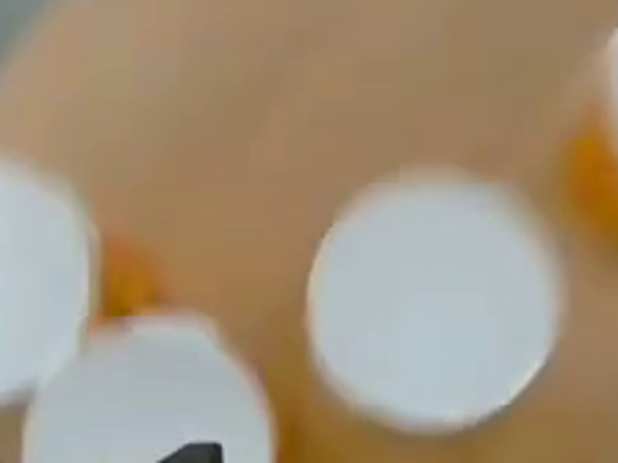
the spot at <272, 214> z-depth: 0.237 meters.
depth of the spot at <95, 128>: 0.245 meters.
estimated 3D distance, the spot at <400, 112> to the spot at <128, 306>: 0.085 meters.
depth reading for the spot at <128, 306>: 0.225 meters.
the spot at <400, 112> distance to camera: 0.237 meters.
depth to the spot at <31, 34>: 0.250 meters.
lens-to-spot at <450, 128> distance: 0.235 meters.
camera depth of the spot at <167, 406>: 0.171 meters.
